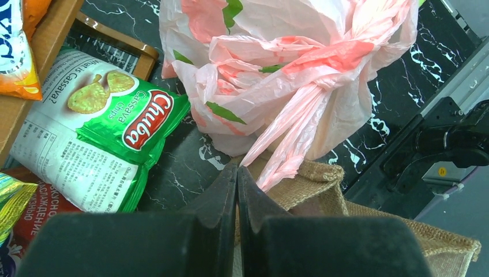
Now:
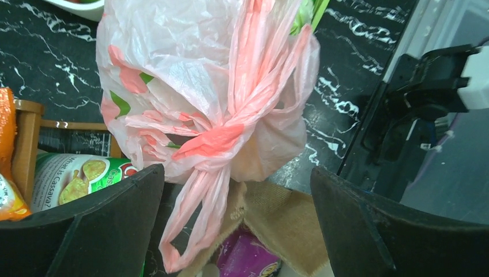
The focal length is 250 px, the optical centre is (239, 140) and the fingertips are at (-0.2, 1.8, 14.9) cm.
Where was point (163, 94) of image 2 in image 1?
[264, 15]
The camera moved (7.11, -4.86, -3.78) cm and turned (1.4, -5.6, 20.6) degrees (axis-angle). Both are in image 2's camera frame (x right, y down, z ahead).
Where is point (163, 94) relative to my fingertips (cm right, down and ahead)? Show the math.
Match in image 1: (264, 15)
Lens distortion: small
Corrected for the turn = (264, 15) rotated by (-1.4, 5.6, -20.6) degrees = (243, 17)
Shift in x = 243 - 163 = 80 px
Pixels from centre = 243 - 239 = 4 px
Depth = (focal length · move right - pixels from centre · move ahead) / shift = (250 · 7.11 - 4 · (-3.78)) / 80 = (1777.5 - (-15.12)) / 80 = 1792.62 / 80 = 22.4 cm
Right of the camera = (x - centre x) · depth / focal length = (163 - 239) · 22.4 / 250 = -6.8 cm
Down from the camera = (y - centre y) · depth / focal length = (94 - 140) · 22.4 / 250 = -4.1 cm
Offset = (right, down, depth) - fingertips = (-6.8, -4.1, 22.4) - (-0.2, 1.8, 14.9) = (-6.6, -5.9, 7.5) cm
Between the fingers? no
